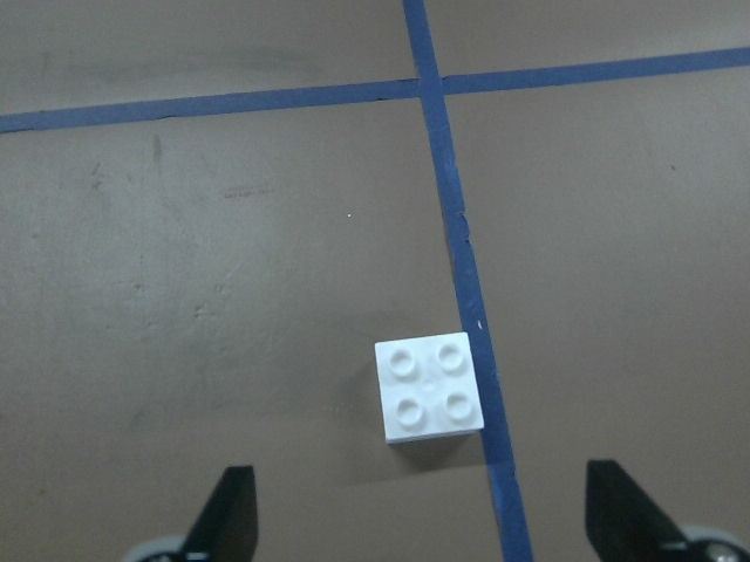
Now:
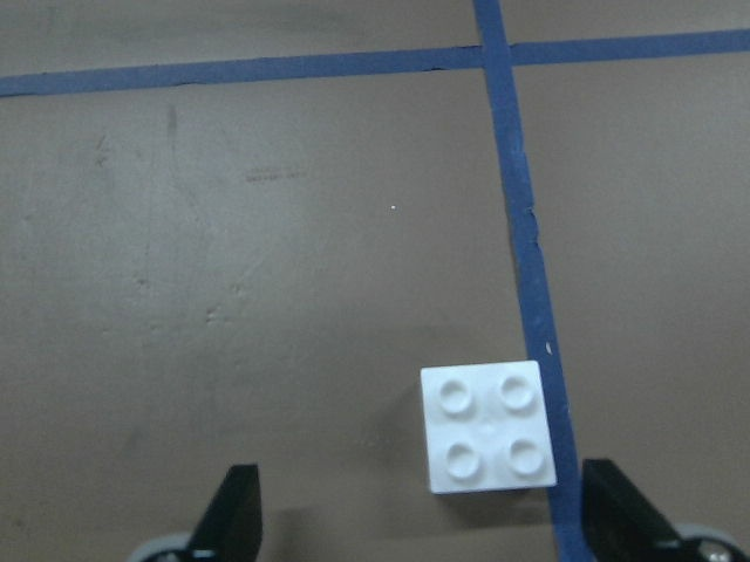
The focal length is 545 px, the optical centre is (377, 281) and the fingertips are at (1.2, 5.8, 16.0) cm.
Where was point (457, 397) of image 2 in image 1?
[404, 363]
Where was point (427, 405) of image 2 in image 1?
[380, 371]
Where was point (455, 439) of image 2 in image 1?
[403, 396]
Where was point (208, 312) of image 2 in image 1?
[196, 308]
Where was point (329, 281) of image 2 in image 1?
[298, 278]
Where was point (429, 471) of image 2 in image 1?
[384, 424]
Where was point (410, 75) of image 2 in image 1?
[359, 105]
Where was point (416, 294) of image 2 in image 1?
[370, 285]
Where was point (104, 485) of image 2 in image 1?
[113, 455]
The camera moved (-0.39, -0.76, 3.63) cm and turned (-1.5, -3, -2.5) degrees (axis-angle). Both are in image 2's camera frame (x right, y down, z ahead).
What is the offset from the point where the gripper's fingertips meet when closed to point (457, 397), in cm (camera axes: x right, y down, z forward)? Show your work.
Same point in image 1: (404, 363)
Lens distortion: small
With the camera's turn undone = (404, 363) rotated by (1.5, 3, 2.5) degrees = (429, 350)
Disparity in y = 350 - 397 = -47 px
Pixels from centre = 350 - 281 = 69 px
Depth = (focal length × move down - pixels from centre × move ahead) / disparity = (545 × (-0.76) - 69 × 3.63) / (-47) = (-414.2 - 250.47) / (-47) = -664.67 / (-47) = 14.1 cm
Right of the camera = (x - centre x) × depth / focal length = (457 - 377) × 14.1 / 545 = 2.1 cm
Down from the camera = (y - centre y) × depth / focal length = (397 - 281) × 14.1 / 545 = 3.0 cm
Offset = (right, down, depth) - fingertips = (2.1, 3.0, 14.1) - (1.2, 5.8, 16.0) = (0.9, -2.8, -1.9) cm
Between the fingers? no
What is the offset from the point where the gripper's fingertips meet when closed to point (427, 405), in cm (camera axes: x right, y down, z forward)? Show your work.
Same point in image 1: (380, 371)
Lens distortion: small
With the camera's turn undone = (380, 371) rotated by (1.5, 3, 2.5) degrees = (405, 357)
Disparity in y = 357 - 405 = -48 px
Pixels from centre = 357 - 281 = 76 px
Depth = (focal length × move down - pixels from centre × move ahead) / disparity = (545 × (-0.76) - 76 × 3.63) / (-48) = (-414.2 - 275.88) / (-48) = -690.08 / (-48) = 14.4 cm
Right of the camera = (x - centre x) × depth / focal length = (427 - 377) × 14.4 / 545 = 1.3 cm
Down from the camera = (y - centre y) × depth / focal length = (405 - 281) × 14.4 / 545 = 3.3 cm
Offset = (right, down, depth) - fingertips = (1.3, 3.3, 14.4) - (1.2, 5.8, 16.0) = (0.1, -2.5, -1.6) cm
Between the fingers? no
